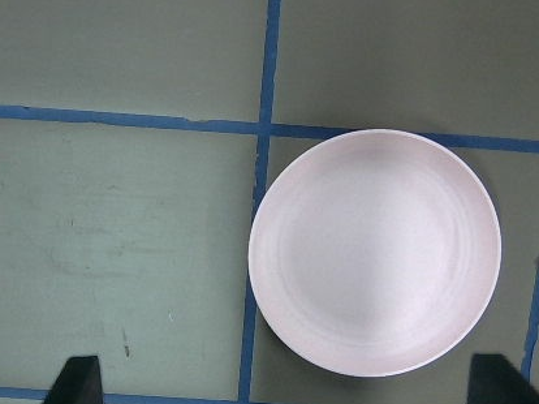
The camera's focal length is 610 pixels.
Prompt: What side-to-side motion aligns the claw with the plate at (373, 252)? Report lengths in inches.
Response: Right: 3.5 inches

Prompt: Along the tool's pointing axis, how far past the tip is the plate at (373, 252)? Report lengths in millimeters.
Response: 335 millimeters

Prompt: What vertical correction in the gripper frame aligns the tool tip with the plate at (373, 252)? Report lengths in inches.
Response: Down: 2.1 inches

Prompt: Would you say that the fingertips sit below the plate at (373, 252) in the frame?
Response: Yes

